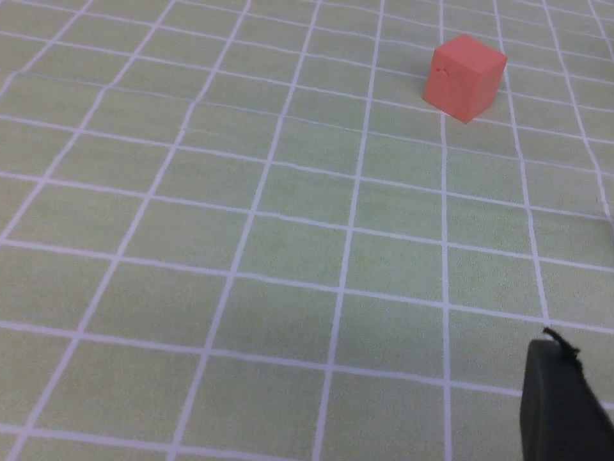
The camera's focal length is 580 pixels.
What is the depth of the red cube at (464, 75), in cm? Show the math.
Real size: about 4.8 cm
Opposite edges: (445, 113), (481, 42)
Size in pixels = sqrt((481 - 445)^2 + (113 - 42)^2) = 80 px
Depth = focal length * real size / size in pixels = 580 * 4.8 / 80 = 34.8 cm
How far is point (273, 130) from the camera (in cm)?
31.9
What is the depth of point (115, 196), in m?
0.263
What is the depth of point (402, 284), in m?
0.263
